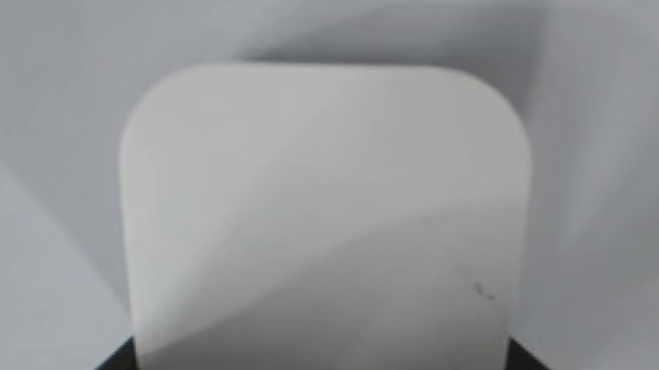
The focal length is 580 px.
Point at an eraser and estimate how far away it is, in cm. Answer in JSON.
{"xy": [320, 213], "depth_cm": 8.9}
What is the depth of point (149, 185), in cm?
8.8
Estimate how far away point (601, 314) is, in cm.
12.8
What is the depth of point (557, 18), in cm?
10.3
